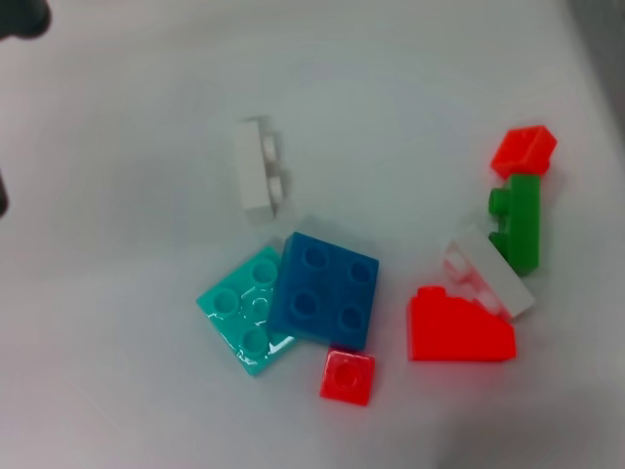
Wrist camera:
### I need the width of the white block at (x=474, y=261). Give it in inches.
0.5 inches

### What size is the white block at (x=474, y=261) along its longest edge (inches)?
1.2 inches

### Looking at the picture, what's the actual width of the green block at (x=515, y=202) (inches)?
0.5 inches

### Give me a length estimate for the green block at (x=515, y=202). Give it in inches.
1.3 inches

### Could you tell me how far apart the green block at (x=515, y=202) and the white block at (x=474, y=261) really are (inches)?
1.0 inches

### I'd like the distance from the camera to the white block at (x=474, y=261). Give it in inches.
7.6 inches

